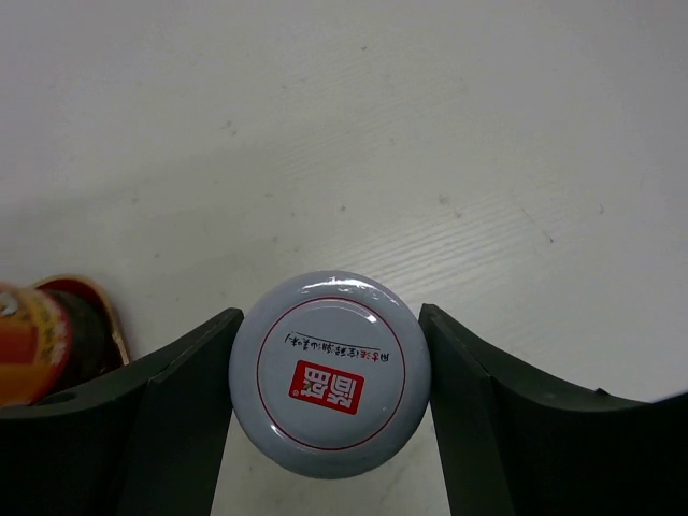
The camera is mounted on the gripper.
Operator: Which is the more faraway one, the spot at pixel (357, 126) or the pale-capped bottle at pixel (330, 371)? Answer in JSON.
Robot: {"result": "spot at pixel (357, 126)"}
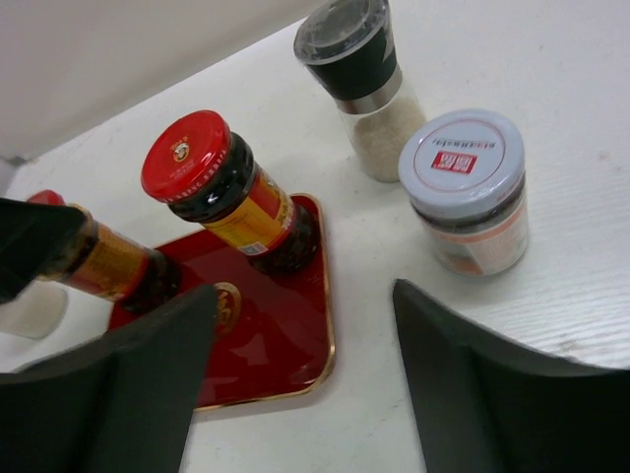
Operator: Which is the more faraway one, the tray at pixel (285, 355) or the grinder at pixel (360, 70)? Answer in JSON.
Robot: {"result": "tray"}
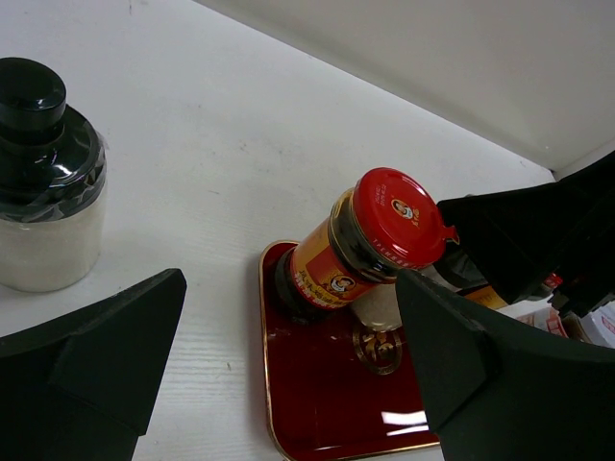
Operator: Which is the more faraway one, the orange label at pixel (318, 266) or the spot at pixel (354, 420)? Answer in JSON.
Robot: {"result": "spot at pixel (354, 420)"}
